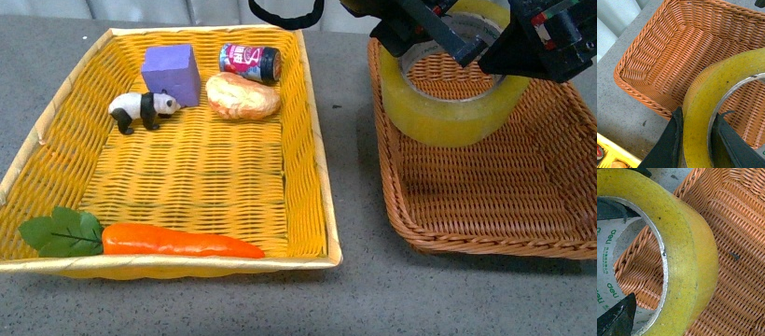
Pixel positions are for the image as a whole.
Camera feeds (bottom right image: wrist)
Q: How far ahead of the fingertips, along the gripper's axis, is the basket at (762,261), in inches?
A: 6.2 inches forward.
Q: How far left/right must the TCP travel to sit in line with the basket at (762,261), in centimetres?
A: Around 10.0 centimetres right.
